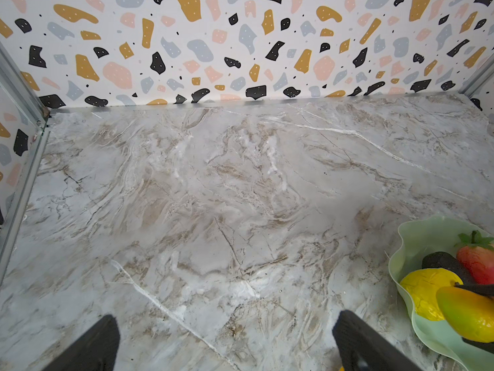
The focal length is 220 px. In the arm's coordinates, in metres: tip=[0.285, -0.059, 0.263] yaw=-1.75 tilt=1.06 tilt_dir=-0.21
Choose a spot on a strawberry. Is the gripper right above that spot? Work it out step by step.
Strawberry: at (484, 263)
Going straight down, the gripper lands at: (211, 351)
Gap right in the picture ~ 0.386 m
Gap up in the picture ~ 0.096 m
Picture right, in the arm's axes = (cos(yaw), sin(yaw)) = (cos(-1.75), sin(-1.75)) = (-0.178, -0.984)
Picture up, in the arm's axes = (-sin(yaw), cos(yaw)) = (0.984, -0.178)
Move = gap right * picture right + gap up * picture up = 0.386 * (-0.178, -0.984) + 0.096 * (0.984, -0.178) = (0.026, -0.397) m
Target = tip + move = (0.285, -0.059) + (0.026, -0.397) = (0.311, -0.456) m
Distance to move = sqrt(0.026**2 + (-0.397)**2) = 0.398 m
Lined up (within 0.02 m)? 0.398 >= 0.02, so no
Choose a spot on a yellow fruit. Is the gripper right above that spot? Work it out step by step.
Yellow fruit: at (422, 293)
Going straight down, the gripper lands at: (211, 351)
Gap right in the picture ~ 0.288 m
Gap up in the picture ~ 0.059 m
Picture right, in the arm's axes = (cos(yaw), sin(yaw)) = (cos(-1.75), sin(-1.75)) = (-0.178, -0.984)
Picture up, in the arm's axes = (-sin(yaw), cos(yaw)) = (0.984, -0.178)
Move = gap right * picture right + gap up * picture up = 0.288 * (-0.178, -0.984) + 0.059 * (0.984, -0.178) = (0.007, -0.294) m
Target = tip + move = (0.285, -0.059) + (0.007, -0.294) = (0.292, -0.353) m
Distance to move = sqrt(0.007**2 + (-0.294)**2) = 0.294 m
Lined up (within 0.02 m)? 0.294 >= 0.02, so no
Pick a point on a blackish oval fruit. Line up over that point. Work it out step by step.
Blackish oval fruit: at (443, 263)
Going straight down, the gripper lands at: (211, 351)
Gap right in the picture ~ 0.346 m
Gap up in the picture ~ 0.102 m
Picture right, in the arm's axes = (cos(yaw), sin(yaw)) = (cos(-1.75), sin(-1.75)) = (-0.178, -0.984)
Picture up, in the arm's axes = (-sin(yaw), cos(yaw)) = (0.984, -0.178)
Move = gap right * picture right + gap up * picture up = 0.346 * (-0.178, -0.984) + 0.102 * (0.984, -0.178) = (0.039, -0.359) m
Target = tip + move = (0.285, -0.059) + (0.039, -0.359) = (0.324, -0.418) m
Distance to move = sqrt(0.039**2 + (-0.359)**2) = 0.361 m
Lined up before moving (within 0.02 m)? 0.361 >= 0.02, so no
